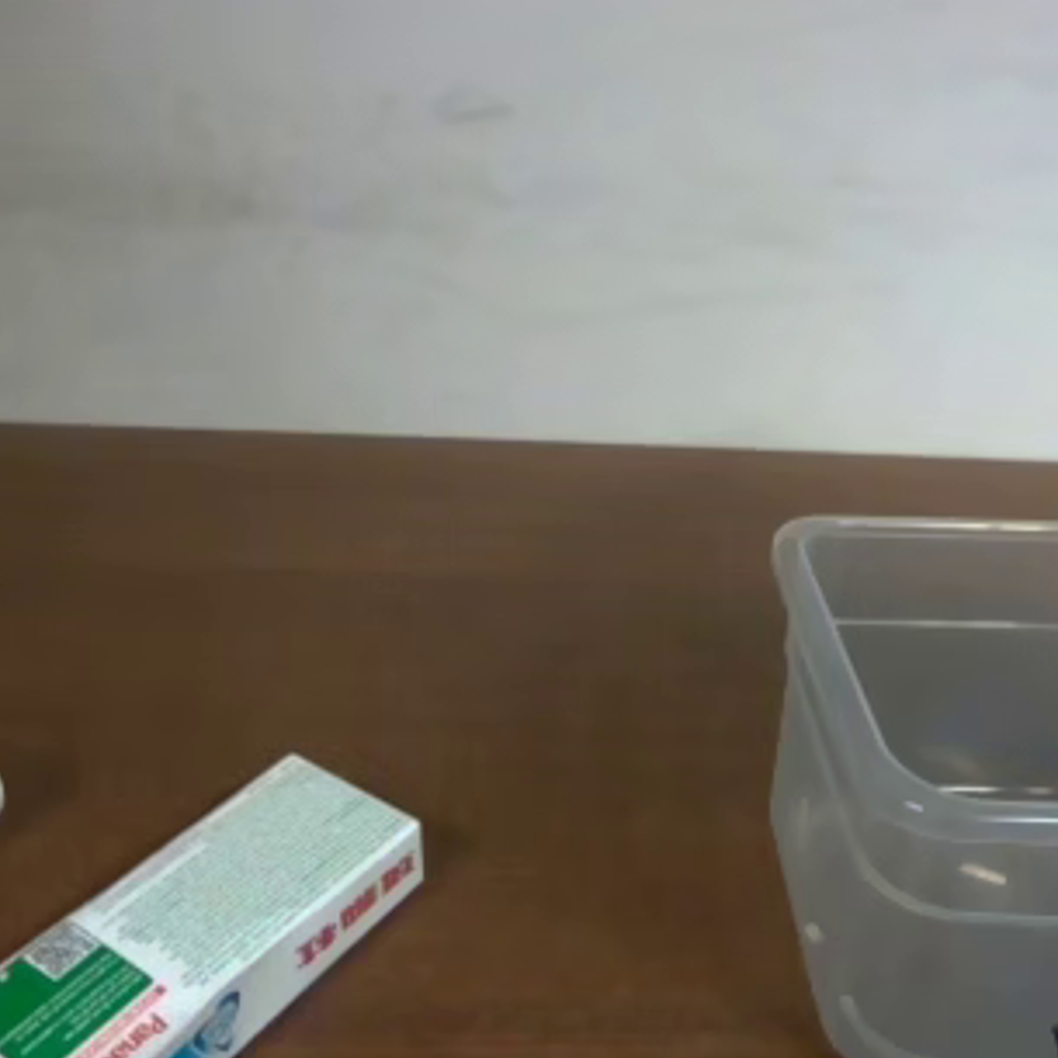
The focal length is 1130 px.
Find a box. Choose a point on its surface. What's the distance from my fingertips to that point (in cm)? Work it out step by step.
Where the fingertips would meet: pixel (527, 991), depth ≈ 9.5 cm
Box: pixel (137, 993), depth ≈ 26.7 cm
Forward = object depth − fingertip depth = 26.7 − 9.5 = 17.2 cm
Right of the fingertips ≈ -9.5 cm
Down from the fingertips ≈ 6.2 cm
Distance = √(forward² + right² + down²) = √(17.2² + (-9.5)² + 6.2²) = 20.6 cm
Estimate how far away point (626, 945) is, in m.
0.321
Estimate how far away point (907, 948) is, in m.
0.252
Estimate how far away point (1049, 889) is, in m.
0.235
